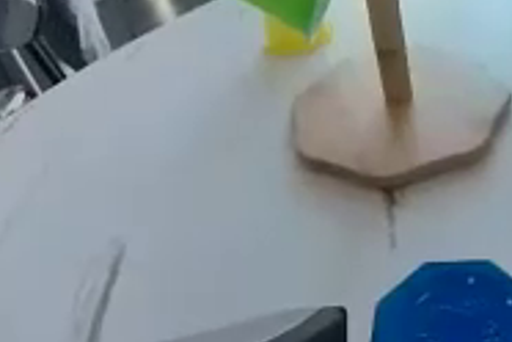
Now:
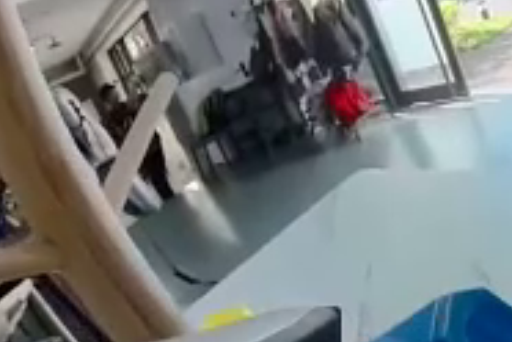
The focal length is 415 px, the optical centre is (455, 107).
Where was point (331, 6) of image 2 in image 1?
out of view
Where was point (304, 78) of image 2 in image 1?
out of view
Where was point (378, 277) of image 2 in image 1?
out of view
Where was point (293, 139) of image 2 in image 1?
out of view
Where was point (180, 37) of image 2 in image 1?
out of view
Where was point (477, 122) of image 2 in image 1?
out of view
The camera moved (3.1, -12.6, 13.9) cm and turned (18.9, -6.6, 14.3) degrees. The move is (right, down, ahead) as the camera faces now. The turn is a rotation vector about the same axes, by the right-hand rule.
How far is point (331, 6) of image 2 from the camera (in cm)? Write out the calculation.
In image 1: out of view, so can't triangulate
Estimated depth: about 314.2 cm
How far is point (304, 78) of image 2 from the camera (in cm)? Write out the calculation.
In image 1: out of view, so can't triangulate
Estimated depth: about 373.6 cm
